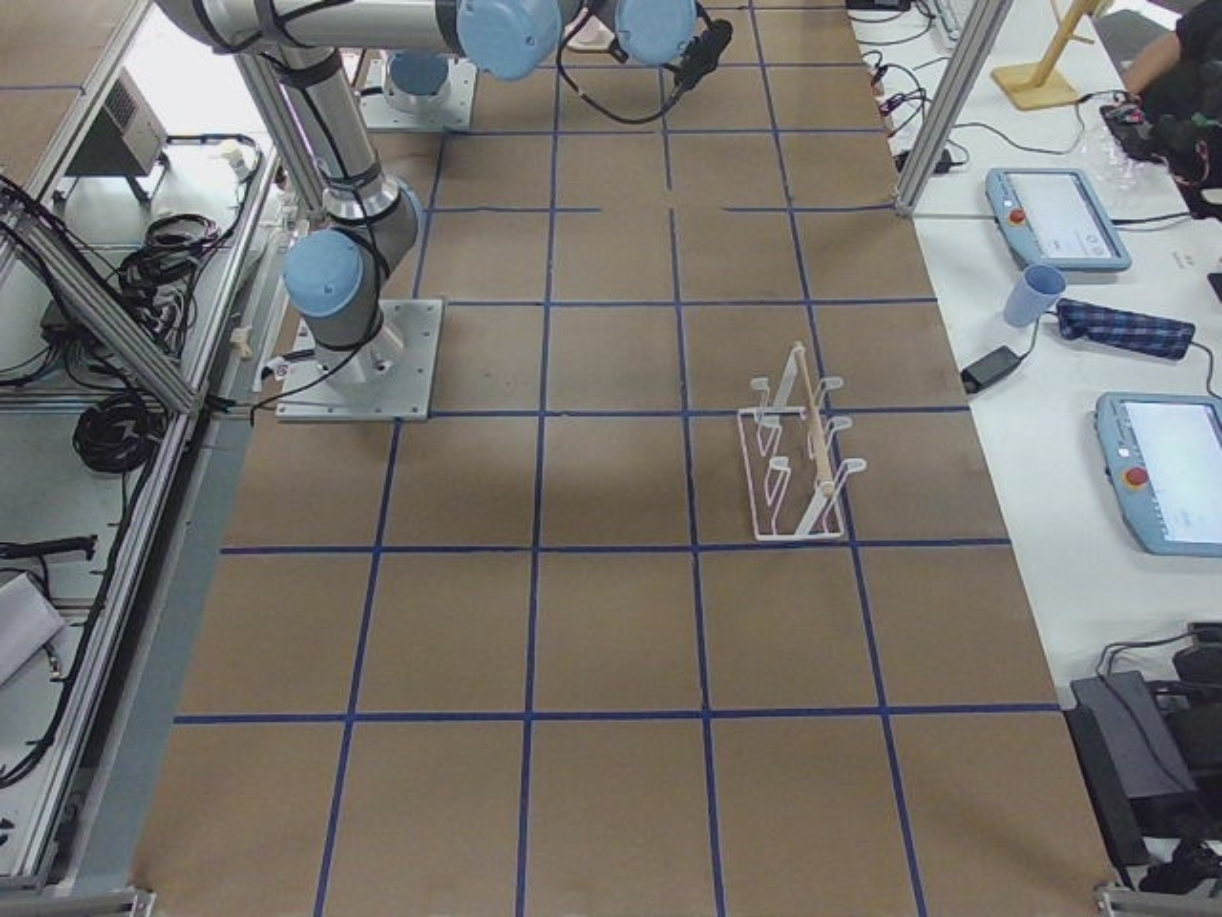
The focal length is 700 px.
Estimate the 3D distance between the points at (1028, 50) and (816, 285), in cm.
110.1
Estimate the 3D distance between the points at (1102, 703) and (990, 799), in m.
0.213
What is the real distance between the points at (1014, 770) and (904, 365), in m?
0.642
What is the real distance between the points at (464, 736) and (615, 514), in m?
0.377
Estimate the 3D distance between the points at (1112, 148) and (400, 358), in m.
1.632
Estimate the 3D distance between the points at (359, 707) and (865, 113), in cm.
154.7
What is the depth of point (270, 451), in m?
1.148
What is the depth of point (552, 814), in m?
0.886
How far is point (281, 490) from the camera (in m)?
1.113
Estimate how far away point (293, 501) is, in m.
1.101
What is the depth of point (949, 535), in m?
1.063
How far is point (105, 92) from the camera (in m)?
1.614
